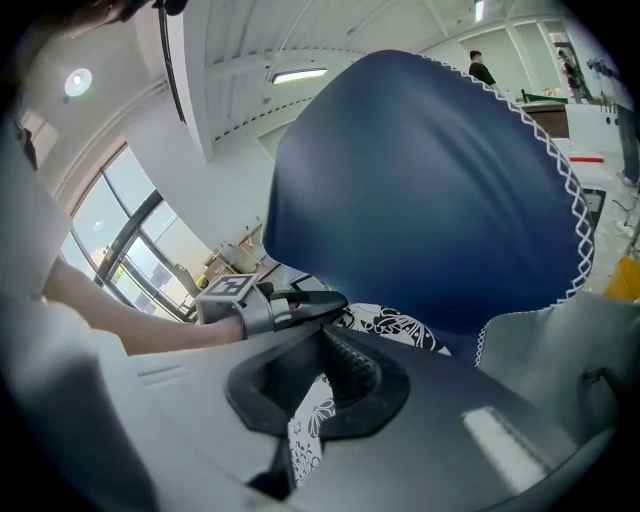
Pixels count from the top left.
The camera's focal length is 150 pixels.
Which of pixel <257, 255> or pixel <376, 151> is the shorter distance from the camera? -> Pixel <376, 151>
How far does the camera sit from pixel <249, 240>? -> 1200 mm
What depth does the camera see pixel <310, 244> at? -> 300 mm
